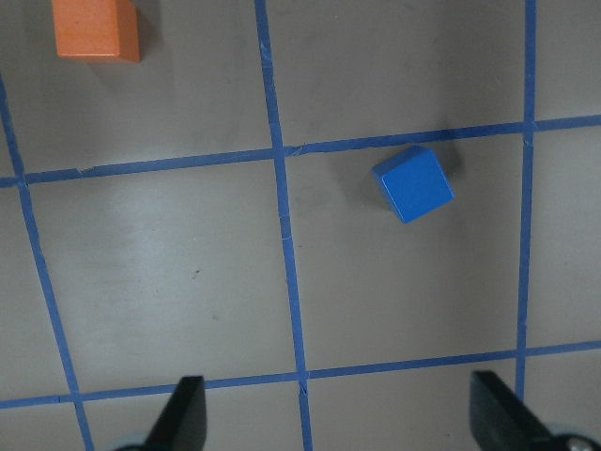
Q: What movement along the gripper's own three axes takes its tips to the blue block (cm)?
A: 8.2 right; 6.9 up; 21.9 forward
